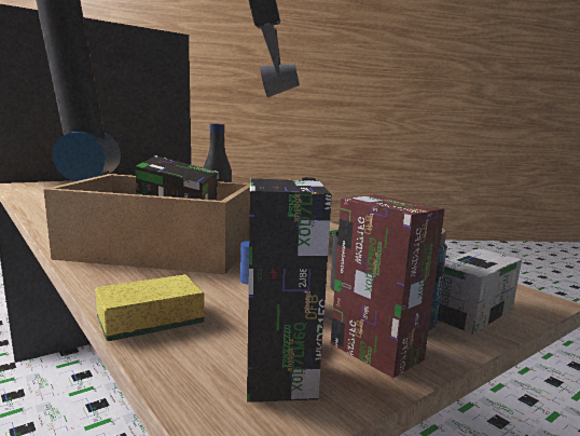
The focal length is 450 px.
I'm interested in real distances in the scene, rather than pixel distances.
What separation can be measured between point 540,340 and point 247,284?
0.425 meters

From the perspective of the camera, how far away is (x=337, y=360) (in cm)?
49.0

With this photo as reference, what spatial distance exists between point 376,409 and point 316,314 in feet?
0.355

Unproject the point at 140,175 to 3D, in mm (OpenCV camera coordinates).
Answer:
(-259, -73, 810)

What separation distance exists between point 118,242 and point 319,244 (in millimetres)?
486

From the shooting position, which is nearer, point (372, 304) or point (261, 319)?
point (261, 319)

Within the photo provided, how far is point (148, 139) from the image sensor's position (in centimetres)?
169.4

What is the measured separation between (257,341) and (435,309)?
26.2cm

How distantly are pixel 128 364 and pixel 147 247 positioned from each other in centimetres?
30.7

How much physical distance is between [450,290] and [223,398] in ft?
1.065

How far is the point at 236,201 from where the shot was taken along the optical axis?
0.786m

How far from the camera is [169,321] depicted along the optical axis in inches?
21.64

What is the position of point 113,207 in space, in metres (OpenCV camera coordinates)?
(-0.283, -0.015, 0.749)

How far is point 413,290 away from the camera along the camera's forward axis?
44.8 cm

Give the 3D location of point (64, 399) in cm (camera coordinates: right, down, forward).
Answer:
(-68.4, 55.3, 138.8)

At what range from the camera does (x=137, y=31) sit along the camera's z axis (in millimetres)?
1603

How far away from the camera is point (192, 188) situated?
2.596 feet

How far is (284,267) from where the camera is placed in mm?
387

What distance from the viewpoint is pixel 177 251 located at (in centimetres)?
74.9
